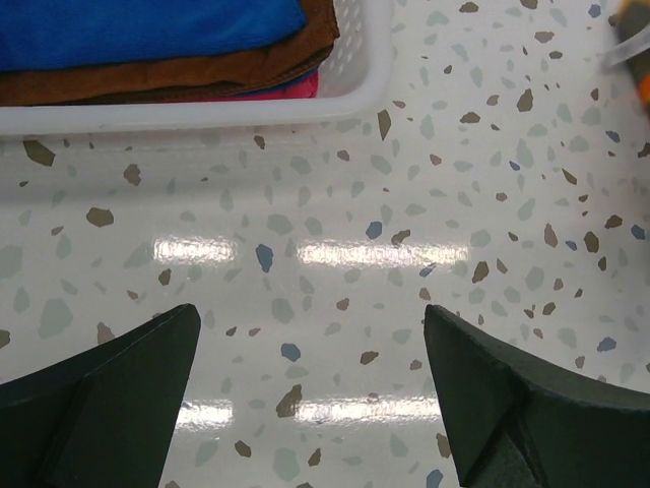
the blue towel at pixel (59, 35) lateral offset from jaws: 15.6 cm to the left.
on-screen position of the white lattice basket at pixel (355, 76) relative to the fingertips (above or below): Above.
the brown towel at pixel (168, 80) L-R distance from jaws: 9.6 cm to the left.
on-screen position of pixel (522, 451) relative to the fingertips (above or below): Below.
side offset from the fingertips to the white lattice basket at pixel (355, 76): 2.4 cm to the right.
